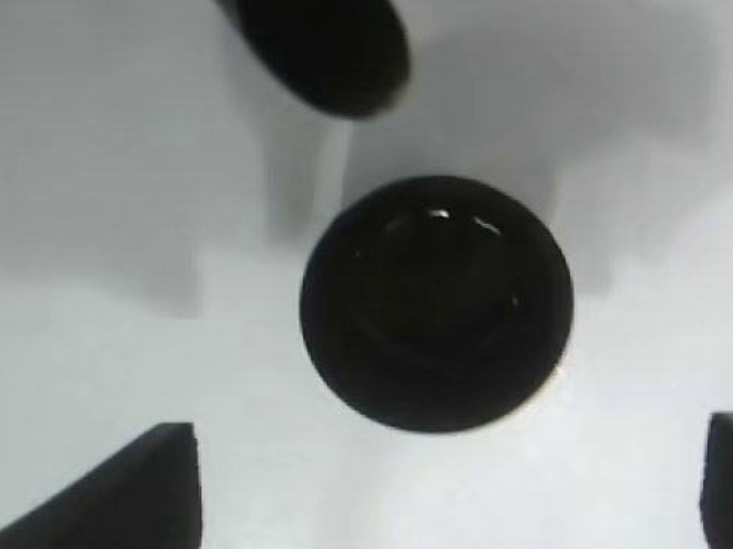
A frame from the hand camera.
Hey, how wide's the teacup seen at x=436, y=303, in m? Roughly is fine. 0.06 meters.
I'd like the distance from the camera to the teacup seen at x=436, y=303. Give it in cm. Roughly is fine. 17 centimeters.
